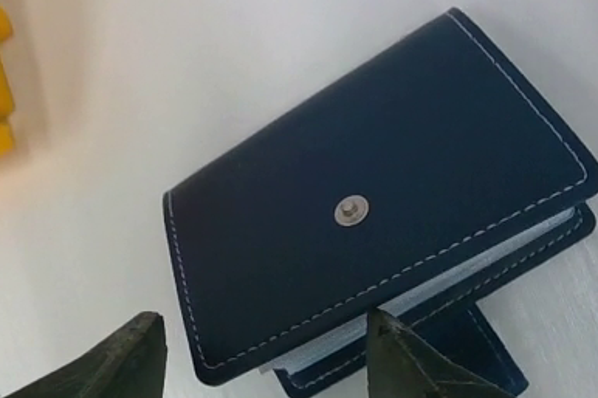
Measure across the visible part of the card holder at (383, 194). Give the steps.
Actual span: about 10.4 cm
Edges: (201, 382), (580, 140)
Apparent span = sqrt((580 - 201)^2 + (382 - 140)^2) = 450 px
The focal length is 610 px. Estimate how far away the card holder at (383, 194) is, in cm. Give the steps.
Distance = focal length * actual span / apparent span = 610 * 10.4 / 450 = 14.1 cm
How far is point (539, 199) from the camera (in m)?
0.131
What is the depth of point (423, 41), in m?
0.165
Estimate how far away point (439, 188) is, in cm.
14.4
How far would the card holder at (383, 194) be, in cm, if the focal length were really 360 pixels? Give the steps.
Distance = focal length * actual span / apparent span = 360 * 10.4 / 450 = 8.3 cm
